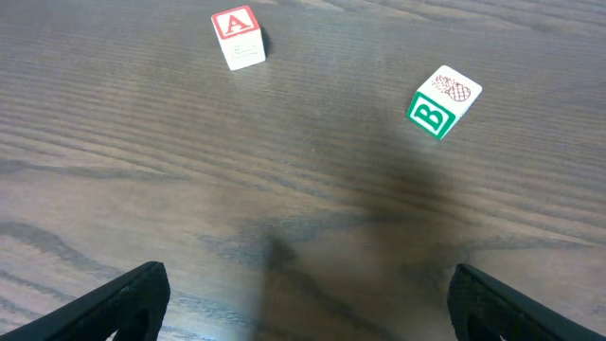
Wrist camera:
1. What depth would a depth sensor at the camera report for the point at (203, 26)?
Around 26.9 cm.
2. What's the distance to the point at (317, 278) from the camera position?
Around 17.6 cm.
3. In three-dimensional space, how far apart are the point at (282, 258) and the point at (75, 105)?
Around 20.0 cm.
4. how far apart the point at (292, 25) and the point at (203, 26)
Around 7.9 cm.
